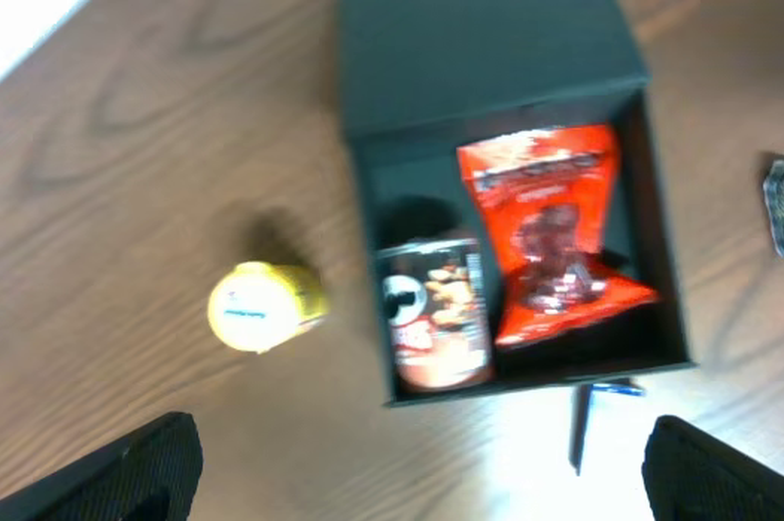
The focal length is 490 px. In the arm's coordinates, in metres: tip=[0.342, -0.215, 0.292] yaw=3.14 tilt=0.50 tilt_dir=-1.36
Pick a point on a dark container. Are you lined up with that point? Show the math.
Dark container: pixel (468, 72)
Where the gripper would land: (455, 328)
Offset right in the image ≈ 0.008 m
Offset up in the image ≈ 0.167 m
Image right, in the arm's axes = (cos(yaw), sin(yaw)) = (cos(3.14), sin(3.14)) = (-1.000, 0.002)
Image up, in the arm's axes = (-sin(yaw), cos(yaw)) = (-0.002, -1.000)
Move = offset right × image right + offset up × image up = 0.008 × (-1.000, 0.002) + 0.167 × (-0.002, -1.000) = (-0.008, -0.167) m
Goal = tip + move = (0.342, -0.215) + (-0.008, -0.167) = (0.334, -0.382) m
Length of the move = √((-0.008)² + (-0.167)²) = 0.167 m
Lined up (within 0.02 m)? 0.167 ≥ 0.02, so no
